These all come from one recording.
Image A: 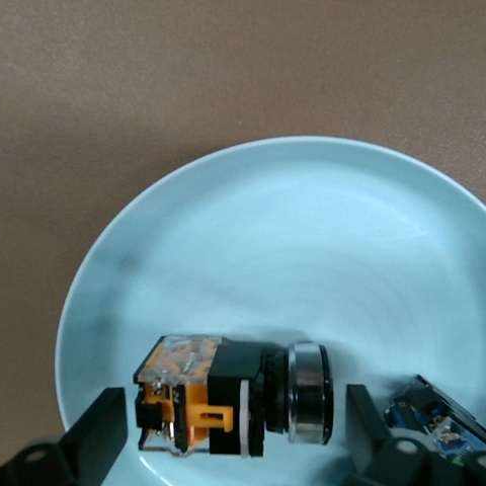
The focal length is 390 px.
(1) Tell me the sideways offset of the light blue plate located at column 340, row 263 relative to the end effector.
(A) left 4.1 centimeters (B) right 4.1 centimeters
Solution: B
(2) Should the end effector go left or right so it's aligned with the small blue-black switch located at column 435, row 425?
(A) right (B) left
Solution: A
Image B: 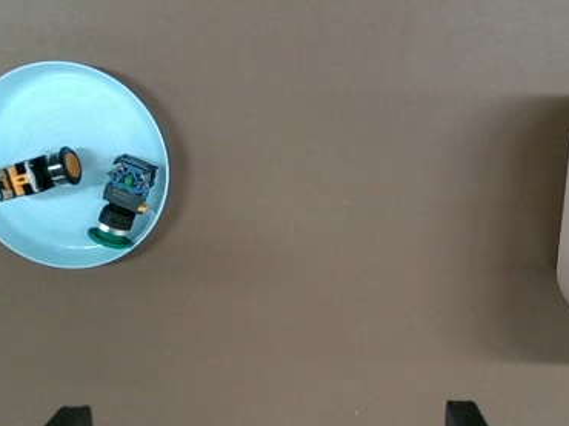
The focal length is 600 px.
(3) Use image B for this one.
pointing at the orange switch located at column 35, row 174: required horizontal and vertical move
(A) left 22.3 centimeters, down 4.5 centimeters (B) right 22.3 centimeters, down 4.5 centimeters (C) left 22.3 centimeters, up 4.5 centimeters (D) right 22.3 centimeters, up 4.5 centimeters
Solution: C
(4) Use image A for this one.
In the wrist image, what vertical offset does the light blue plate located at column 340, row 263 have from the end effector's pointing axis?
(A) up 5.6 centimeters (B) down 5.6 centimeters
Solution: A
